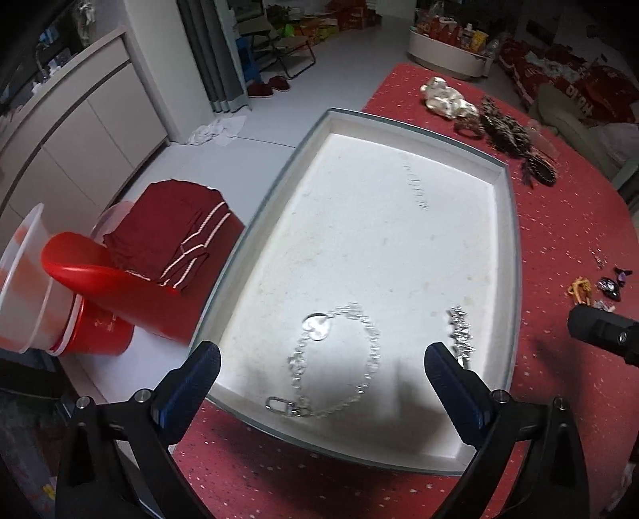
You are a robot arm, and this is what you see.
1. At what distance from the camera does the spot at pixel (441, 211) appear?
About 207 mm.
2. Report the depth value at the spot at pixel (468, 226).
Estimated at 200 mm.
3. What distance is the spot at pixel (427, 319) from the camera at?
The spot at pixel (427, 319) sits about 170 mm away.
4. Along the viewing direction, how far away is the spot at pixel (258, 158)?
1025 mm.
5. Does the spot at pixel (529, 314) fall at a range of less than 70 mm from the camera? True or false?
False
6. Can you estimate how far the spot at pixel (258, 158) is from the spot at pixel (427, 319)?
Close to 1091 mm.
